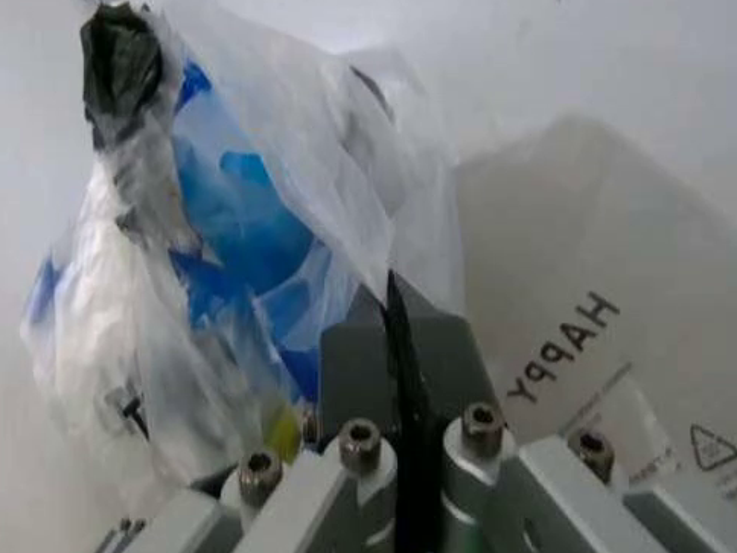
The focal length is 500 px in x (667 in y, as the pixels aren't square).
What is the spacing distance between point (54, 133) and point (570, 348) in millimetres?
389

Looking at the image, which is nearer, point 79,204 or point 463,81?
point 463,81

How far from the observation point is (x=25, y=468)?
0.509 m

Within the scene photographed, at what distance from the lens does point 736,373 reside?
321mm

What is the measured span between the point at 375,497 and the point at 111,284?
307 millimetres

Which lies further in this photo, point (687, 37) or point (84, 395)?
point (84, 395)

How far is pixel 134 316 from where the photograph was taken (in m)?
0.333

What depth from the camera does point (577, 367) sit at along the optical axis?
0.333 m

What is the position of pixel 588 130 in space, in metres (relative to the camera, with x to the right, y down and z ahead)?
(0.124, -0.062, 0.291)

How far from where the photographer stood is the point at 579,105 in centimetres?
28.7

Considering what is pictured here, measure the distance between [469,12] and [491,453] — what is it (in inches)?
9.35

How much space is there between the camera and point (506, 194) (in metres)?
0.311

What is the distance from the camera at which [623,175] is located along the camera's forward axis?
295mm

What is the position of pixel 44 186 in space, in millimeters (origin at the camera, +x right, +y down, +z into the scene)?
(-260, -54, 378)

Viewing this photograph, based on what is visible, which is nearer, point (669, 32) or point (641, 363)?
point (669, 32)

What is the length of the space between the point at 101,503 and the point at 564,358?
46.7 cm

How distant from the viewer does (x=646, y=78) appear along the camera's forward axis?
0.909 feet

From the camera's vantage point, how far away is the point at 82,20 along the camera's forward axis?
326 mm

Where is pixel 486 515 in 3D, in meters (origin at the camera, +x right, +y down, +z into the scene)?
(0.020, 0.031, 0.087)

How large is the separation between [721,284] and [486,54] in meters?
0.172

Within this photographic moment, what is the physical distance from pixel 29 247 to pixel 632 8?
0.456 metres
